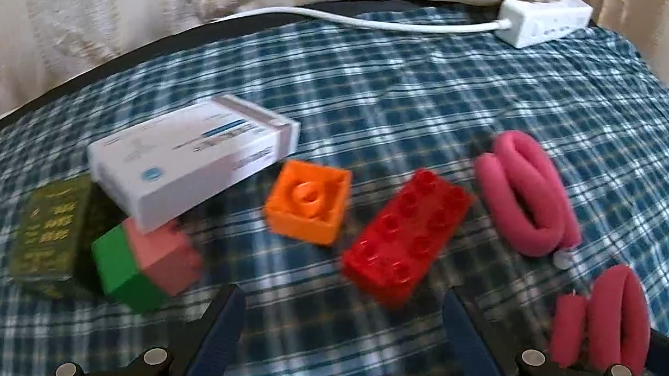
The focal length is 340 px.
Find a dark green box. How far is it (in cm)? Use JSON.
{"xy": [64, 215], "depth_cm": 13.4}
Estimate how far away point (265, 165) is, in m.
0.176
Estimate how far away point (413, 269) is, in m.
0.131
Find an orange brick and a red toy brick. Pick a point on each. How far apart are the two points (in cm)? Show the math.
Orange brick: at (306, 205), depth ≈ 14.7 cm
Red toy brick: at (390, 257), depth ≈ 13.5 cm
Offset across the image ≈ 4.1 cm
Depth offset = 14.7 − 13.5 = 1.2 cm
Distance = √(offset across the image² + depth offset²) = √(4.1² + 1.2²) = 4.3 cm
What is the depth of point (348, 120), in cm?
21.0
